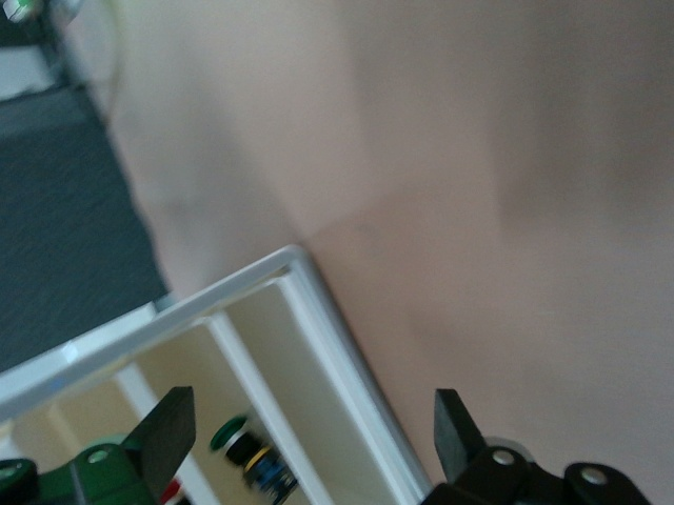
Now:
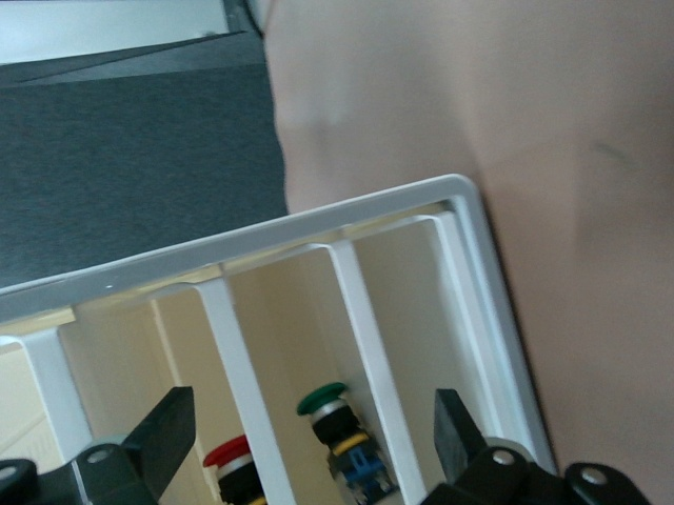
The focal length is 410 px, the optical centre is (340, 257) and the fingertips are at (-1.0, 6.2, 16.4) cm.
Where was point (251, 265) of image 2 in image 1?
[150, 346]
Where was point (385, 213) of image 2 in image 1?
[246, 284]
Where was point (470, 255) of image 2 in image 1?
[311, 299]
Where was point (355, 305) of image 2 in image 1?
[237, 356]
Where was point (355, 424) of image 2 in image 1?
[260, 442]
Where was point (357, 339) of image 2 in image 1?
[244, 380]
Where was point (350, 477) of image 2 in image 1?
[262, 482]
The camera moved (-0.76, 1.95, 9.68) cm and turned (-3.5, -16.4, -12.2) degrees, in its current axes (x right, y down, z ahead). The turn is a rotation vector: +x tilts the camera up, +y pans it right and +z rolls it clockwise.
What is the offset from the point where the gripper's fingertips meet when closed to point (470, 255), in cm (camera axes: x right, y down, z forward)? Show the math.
In image 1: (311, 299)
Lens distortion: small
With the camera's turn undone = (311, 299) rotated by (3.5, 16.4, 12.2) degrees = (423, 280)
Disparity in x = 423 - 470 = -47 px
Pixels from centre = 423 - 340 = 83 px
Depth = (focal length * move right - pixels from centre * move ahead) / disparity = (410 * (-0.76) - 83 * 9.68) / (-47) = (-311.6 - 803.44) / (-47) = -1115.04 / (-47) = 23.7 cm
Right of the camera = (x - centre x) * depth / focal length = (470 - 340) * 23.7 / 410 = 7.5 cm
Down from the camera = (y - centre y) * depth / focal length = (255 - 257) * 23.7 / 410 = -0.1 cm
From the fingertips = (right, down, depth) - fingertips = (7.5, -0.1, 23.7) - (-1.0, 6.2, 16.4) = (8.5, -6.3, 7.3) cm
Between the fingers? no
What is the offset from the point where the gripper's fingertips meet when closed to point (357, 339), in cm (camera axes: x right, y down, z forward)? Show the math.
In image 1: (244, 380)
Lens distortion: small, but there's too little parallax to triangulate reliably
Estimated depth ≈ 21.6 cm
Right of the camera = (x - centre x) * depth / focal length = (357 - 340) * 21.6 / 410 = 0.9 cm
Down from the camera = (y - centre y) * depth / focal length = (339 - 257) * 21.6 / 410 = 4.3 cm
From the fingertips = (right, down, depth) - fingertips = (0.9, 4.3, 21.6) - (-1.0, 6.2, 16.4) = (1.9, -1.9, 5.2) cm
Between the fingers? no
